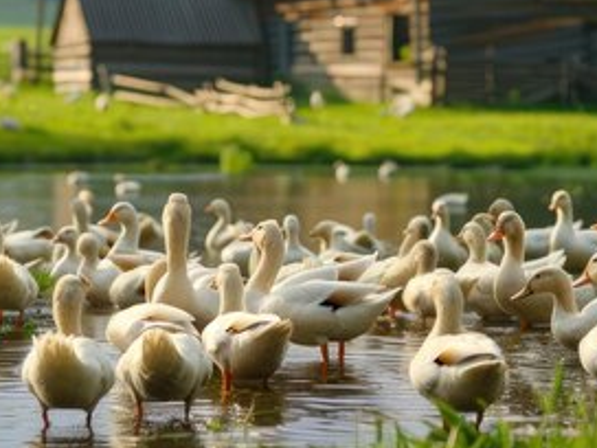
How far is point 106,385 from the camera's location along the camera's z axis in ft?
33.3

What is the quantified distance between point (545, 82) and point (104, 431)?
3965 centimetres

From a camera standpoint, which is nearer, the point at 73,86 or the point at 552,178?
the point at 552,178

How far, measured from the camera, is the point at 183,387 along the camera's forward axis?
33.0ft

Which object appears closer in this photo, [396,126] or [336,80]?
[396,126]

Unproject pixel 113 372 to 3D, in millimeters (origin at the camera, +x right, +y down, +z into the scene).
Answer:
(-963, 769, 10333)

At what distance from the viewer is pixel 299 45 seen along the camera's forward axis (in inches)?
2119

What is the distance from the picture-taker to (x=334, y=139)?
4083 centimetres

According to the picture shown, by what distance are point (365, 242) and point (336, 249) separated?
182cm

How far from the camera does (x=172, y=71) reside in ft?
179

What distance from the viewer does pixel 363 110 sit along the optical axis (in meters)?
47.8

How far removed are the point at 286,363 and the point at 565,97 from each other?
119 feet

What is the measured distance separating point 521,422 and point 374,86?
40.2 metres

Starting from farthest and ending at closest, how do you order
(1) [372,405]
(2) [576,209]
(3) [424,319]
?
(2) [576,209] → (3) [424,319] → (1) [372,405]

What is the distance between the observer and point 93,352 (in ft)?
33.0

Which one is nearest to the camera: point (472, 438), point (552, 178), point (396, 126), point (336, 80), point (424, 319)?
point (472, 438)

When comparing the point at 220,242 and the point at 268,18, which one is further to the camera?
the point at 268,18

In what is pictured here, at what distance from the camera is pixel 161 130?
42.8 metres

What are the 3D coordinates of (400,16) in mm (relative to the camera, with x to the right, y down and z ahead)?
(2643, -5372, 51138)

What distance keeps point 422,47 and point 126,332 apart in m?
37.4

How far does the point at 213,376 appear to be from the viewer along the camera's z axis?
12.1 metres

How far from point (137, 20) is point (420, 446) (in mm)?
48628

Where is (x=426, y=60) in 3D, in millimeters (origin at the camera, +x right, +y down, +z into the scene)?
(3119, -3972, 47984)
